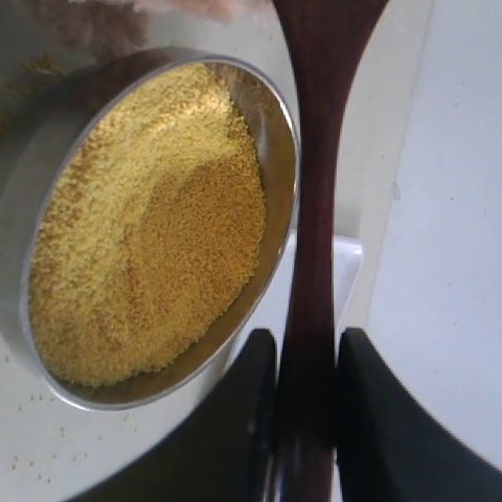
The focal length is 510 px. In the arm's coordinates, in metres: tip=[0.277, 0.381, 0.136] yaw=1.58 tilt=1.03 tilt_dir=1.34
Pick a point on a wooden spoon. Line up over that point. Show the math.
Wooden spoon: pixel (326, 31)
Where the gripper would land: (42, 240)
Offset right in the image ~ 0.023 m
Offset up in the image ~ 0.069 m
Image right, in the arm's axes = (cos(yaw), sin(yaw)) = (cos(1.58), sin(1.58)) = (-0.009, 1.000)
Image up, in the arm's axes = (-sin(yaw), cos(yaw)) = (-1.000, -0.009)
Move = offset right * image right + offset up * image up = 0.023 * (-0.009, 1.000) + 0.069 * (-1.000, -0.009) = (-0.069, 0.022) m
Goal = tip + move = (0.277, 0.381) + (-0.069, 0.022) = (0.208, 0.403) m
Length of the move = sqrt((-0.069)**2 + 0.022**2) = 0.072 m
Lined up already (within 0.02 m)? 0.072 >= 0.02, so no
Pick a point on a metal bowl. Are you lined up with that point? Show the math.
Metal bowl: pixel (52, 128)
Where the gripper would land: (42, 240)
Offset right in the image ~ 0.009 m
Offset up in the image ~ 0.034 m
Image right, in the arm's axes = (cos(yaw), sin(yaw)) = (cos(1.58), sin(1.58)) = (-0.009, 1.000)
Image up, in the arm's axes = (-sin(yaw), cos(yaw)) = (-1.000, -0.009)
Move = offset right * image right + offset up * image up = 0.009 * (-0.009, 1.000) + 0.034 * (-1.000, -0.009) = (-0.034, 0.009) m
Goal = tip + move = (0.277, 0.381) + (-0.034, 0.009) = (0.243, 0.390) m
Length of the move = sqrt((-0.034)**2 + 0.009**2) = 0.035 m
Lined up (within 0.02 m)? 0.035 >= 0.02, so no
